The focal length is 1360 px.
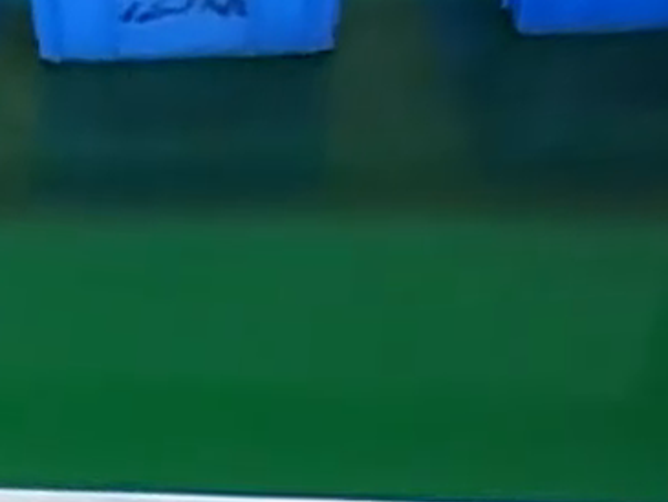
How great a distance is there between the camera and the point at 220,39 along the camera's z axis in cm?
56.8

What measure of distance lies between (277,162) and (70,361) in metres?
0.140

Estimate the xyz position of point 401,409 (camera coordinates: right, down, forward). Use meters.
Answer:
(0.030, 0.073, 0.649)

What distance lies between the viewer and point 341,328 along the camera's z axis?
25.71 inches

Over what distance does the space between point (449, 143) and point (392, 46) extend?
0.165 feet

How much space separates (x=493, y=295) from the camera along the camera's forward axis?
2.074 ft

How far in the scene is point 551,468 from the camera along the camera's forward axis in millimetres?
628

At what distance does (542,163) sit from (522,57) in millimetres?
47

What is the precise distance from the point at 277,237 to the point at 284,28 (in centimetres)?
12.1

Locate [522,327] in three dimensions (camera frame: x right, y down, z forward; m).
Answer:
(0.081, 0.033, 0.628)

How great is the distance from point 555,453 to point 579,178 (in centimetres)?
12.0

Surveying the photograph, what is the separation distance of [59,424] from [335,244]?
6.33 inches

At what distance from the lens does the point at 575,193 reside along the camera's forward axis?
2.013ft

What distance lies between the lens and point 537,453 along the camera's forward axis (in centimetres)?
62.9

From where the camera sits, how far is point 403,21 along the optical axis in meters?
0.628

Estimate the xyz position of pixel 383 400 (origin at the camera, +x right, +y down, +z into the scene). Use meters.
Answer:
(0.021, 0.069, 0.650)

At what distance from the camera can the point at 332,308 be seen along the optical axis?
0.653m

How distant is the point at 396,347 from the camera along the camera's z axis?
64.9 cm
